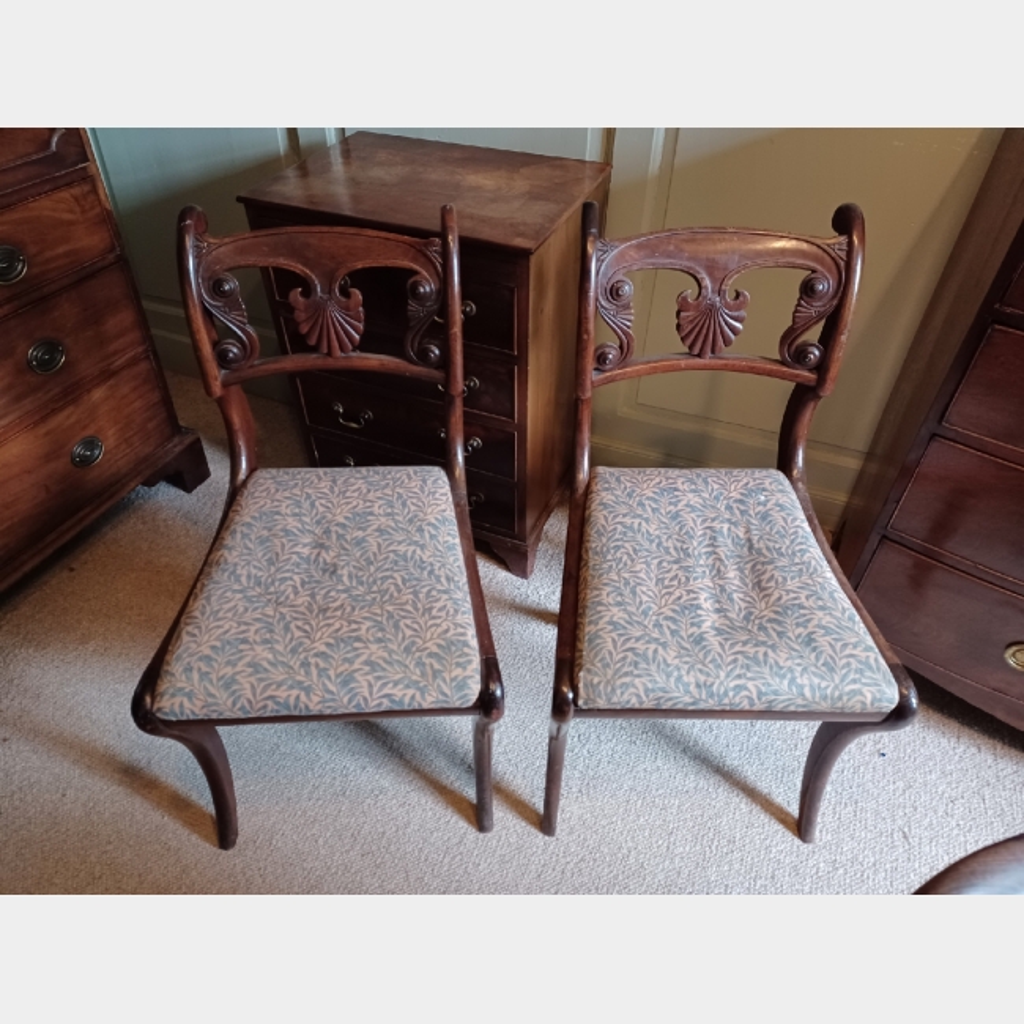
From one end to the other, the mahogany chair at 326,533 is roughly eighty-five centimetres.
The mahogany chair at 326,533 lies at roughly one hundred forty-eight centimetres from the camera.
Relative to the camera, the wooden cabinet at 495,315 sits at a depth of one hundred sixty-two centimetres.
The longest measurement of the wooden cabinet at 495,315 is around seventy-five centimetres.
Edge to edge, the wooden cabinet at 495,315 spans forty-nine centimetres.
